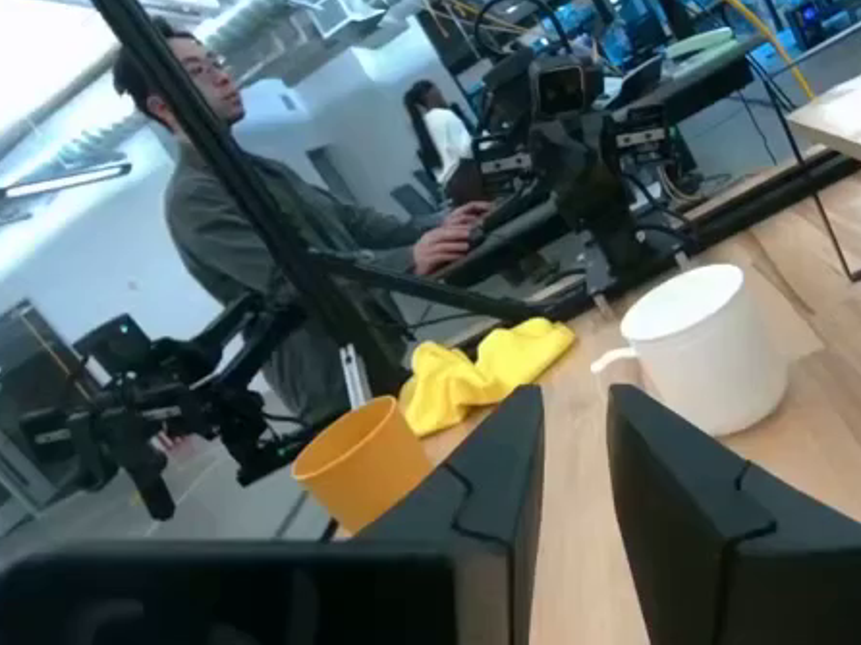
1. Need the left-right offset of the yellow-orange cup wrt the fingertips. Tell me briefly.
About 4.7 inches to the left, I think.
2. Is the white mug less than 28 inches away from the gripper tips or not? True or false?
True
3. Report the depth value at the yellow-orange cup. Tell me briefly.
Its depth is about 16.0 inches.
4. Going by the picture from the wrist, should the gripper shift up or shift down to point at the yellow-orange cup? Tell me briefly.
I'd say down.
